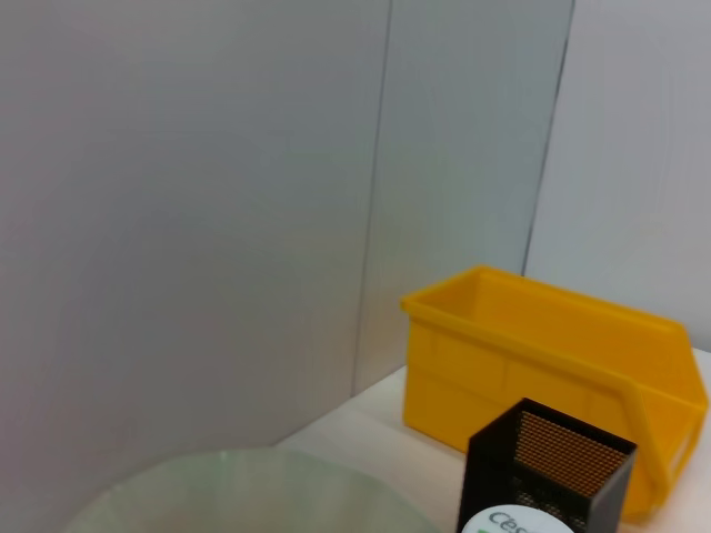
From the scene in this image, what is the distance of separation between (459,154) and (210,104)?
0.34 metres

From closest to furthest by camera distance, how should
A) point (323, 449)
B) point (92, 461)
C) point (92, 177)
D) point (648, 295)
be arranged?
point (92, 177) → point (92, 461) → point (323, 449) → point (648, 295)

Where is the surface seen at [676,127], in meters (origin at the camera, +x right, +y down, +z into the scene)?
(0.386, -0.168, 0.806)

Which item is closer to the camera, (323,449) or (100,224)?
(100,224)

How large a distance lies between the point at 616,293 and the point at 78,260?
726mm

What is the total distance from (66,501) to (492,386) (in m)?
0.30

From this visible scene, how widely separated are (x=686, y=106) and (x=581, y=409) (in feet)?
1.60

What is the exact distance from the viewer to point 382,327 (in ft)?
2.11

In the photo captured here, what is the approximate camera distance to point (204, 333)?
1.465ft

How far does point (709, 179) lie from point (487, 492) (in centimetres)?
59.4

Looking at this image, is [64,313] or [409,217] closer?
[64,313]

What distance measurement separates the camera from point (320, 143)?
1.621 ft

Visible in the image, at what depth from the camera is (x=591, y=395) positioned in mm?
471

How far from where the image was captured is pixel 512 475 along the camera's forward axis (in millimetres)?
365

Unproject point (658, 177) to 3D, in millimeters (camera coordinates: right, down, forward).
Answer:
(376, -112, 830)

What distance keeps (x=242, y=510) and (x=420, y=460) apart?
175 millimetres

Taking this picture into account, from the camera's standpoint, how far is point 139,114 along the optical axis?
360 mm

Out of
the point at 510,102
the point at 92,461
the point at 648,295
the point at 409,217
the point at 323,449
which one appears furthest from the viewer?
the point at 648,295

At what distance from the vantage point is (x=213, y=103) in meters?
0.40

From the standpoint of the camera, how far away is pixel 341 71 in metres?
0.49

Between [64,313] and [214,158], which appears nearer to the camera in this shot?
[64,313]

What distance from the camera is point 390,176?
0.58m

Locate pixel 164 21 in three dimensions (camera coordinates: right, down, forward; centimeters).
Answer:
(-9.6, -13.0, 35.9)
